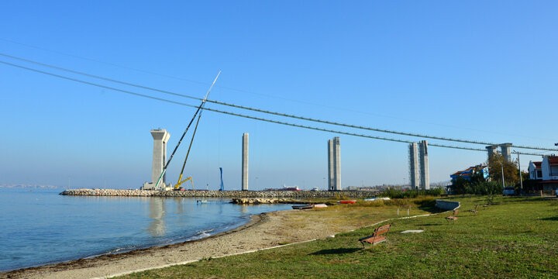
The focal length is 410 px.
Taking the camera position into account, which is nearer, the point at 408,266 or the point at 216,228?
the point at 408,266

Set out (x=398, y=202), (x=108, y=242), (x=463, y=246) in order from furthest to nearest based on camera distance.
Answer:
1. (x=398, y=202)
2. (x=108, y=242)
3. (x=463, y=246)

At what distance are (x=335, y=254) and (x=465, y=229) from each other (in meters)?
7.05

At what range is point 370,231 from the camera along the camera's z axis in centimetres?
1898

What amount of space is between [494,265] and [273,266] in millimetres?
5433

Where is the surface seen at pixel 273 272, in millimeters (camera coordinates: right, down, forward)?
(-145, 3311, 10242)

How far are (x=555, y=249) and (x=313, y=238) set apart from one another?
507 inches

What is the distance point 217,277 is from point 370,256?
14.6 feet

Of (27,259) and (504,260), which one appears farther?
(27,259)

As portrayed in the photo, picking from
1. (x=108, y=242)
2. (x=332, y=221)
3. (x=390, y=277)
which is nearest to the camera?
(x=390, y=277)

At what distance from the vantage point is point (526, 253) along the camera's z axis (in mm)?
10305

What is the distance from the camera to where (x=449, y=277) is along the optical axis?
8602mm

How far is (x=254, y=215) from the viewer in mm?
50406

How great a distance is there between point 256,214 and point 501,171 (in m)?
41.9

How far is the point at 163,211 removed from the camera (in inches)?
2470

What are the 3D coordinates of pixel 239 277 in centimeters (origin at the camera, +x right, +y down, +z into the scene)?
(-93, 329, 979)

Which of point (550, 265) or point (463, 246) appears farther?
point (463, 246)

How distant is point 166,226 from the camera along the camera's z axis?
3794cm

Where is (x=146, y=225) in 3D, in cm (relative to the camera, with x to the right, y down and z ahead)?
(-1255, 816, 3881)

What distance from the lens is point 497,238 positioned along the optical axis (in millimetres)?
13203

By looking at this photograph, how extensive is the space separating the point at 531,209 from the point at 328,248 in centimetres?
1654

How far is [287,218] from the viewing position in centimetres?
4134

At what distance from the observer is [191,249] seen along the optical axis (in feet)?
64.2
